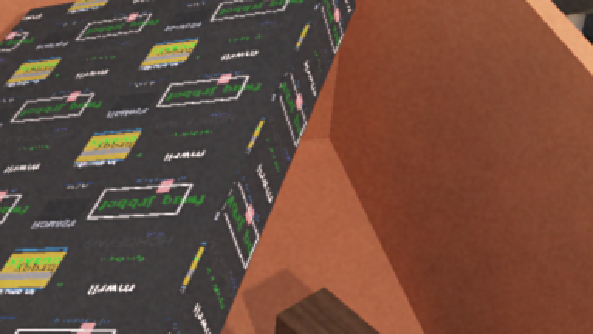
In this image, the depth of the surface at (397,214) is roughly 23.3 in.
In this image, the depth of the surface at (339,163) is roughly 26.8 in.
In this image, the depth of the surface at (372,186) is roughly 24.6 in.
In this image, the depth of the book at (68,209) is roughly 13.7 in.
